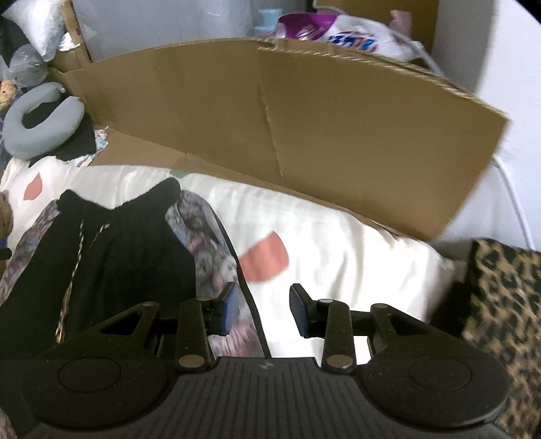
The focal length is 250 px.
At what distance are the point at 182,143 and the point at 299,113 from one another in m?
0.29

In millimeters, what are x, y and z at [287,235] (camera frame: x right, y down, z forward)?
(24, 6, 314)

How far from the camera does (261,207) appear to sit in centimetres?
34.4

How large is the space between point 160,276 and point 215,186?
0.544ft

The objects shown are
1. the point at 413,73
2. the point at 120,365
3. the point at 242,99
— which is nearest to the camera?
the point at 120,365

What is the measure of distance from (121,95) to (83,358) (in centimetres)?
58.2

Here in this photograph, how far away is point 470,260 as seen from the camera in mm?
205

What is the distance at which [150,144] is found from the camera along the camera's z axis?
51.1cm

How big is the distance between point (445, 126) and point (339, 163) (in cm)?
13.7

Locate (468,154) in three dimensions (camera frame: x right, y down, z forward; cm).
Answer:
(17.6, -6.6, 16.1)

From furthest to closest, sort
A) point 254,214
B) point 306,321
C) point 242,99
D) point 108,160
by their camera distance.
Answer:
point 108,160 > point 254,214 > point 242,99 > point 306,321

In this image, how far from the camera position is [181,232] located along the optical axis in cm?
29.9

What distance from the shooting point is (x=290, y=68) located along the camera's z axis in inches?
8.06

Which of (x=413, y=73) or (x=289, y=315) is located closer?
(x=413, y=73)

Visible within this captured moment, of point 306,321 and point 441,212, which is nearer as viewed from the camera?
point 306,321

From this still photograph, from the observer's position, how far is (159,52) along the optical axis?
291 mm

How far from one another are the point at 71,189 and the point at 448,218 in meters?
0.66

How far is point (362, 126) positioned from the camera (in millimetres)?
217

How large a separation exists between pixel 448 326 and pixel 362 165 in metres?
0.20

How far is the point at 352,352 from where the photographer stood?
60mm

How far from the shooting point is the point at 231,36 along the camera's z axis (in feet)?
1.01

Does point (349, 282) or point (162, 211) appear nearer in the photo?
point (349, 282)

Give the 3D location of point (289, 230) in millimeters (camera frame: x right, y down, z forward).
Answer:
(28, 0, 316)
